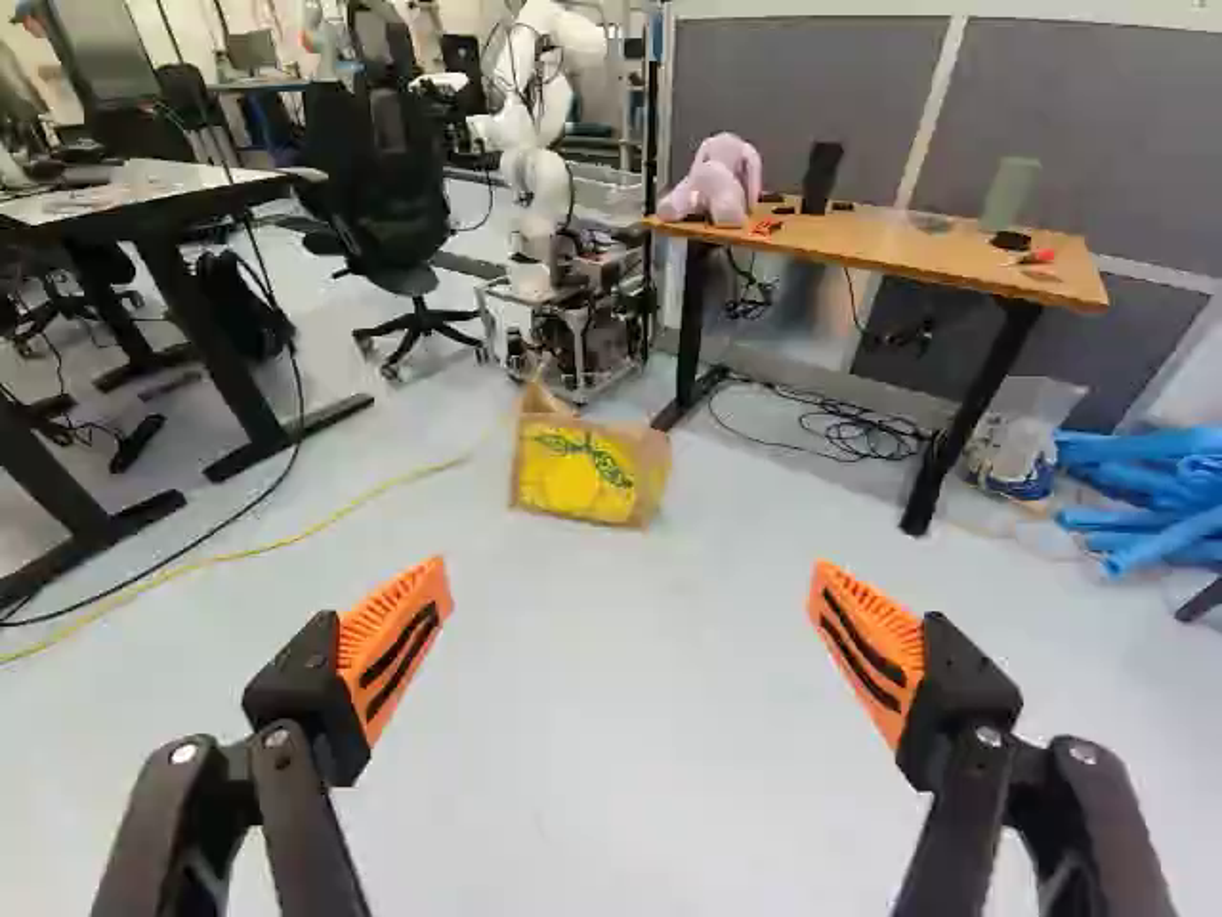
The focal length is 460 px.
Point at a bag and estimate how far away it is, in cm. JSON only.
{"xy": [587, 474], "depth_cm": 128.7}
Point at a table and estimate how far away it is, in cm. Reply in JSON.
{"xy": [890, 241], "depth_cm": 110.6}
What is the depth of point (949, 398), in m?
1.632
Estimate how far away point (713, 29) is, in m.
1.411
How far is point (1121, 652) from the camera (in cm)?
103.0
